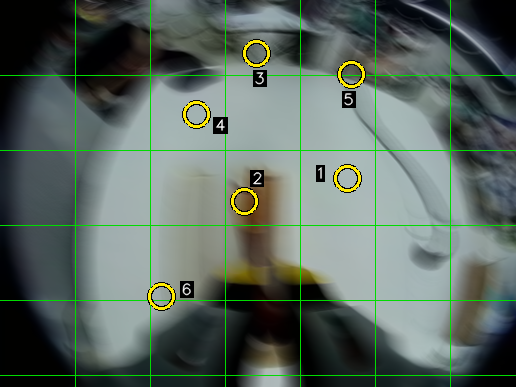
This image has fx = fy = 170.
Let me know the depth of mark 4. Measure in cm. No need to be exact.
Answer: roughly 26 centimetres
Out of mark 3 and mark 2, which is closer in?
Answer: mark 2
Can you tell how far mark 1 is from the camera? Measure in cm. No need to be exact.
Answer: roughly 25 centimetres
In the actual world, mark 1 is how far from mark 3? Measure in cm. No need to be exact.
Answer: roughly 199 centimetres
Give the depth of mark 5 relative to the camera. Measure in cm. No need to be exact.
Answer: roughly 148 centimetres
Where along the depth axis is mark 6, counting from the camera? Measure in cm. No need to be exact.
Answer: roughly 14 centimetres
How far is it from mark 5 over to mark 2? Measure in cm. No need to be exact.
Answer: roughly 210 centimetres
